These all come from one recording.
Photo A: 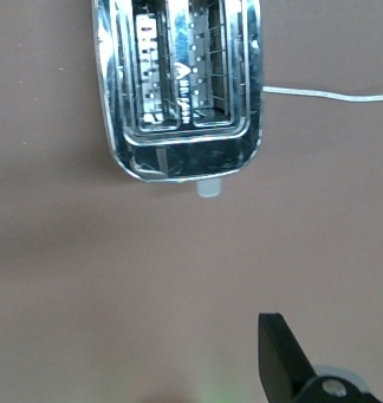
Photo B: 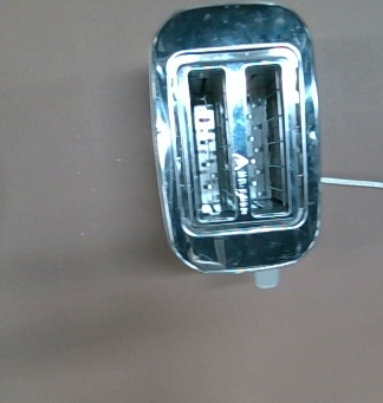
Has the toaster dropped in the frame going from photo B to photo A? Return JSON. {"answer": "no"}
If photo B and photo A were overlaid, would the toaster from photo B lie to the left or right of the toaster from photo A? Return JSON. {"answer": "right"}
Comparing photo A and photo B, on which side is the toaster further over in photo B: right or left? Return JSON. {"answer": "right"}
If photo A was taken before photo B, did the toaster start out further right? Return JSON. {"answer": "no"}
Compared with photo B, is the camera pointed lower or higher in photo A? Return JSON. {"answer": "lower"}
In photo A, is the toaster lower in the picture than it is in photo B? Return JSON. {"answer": "no"}
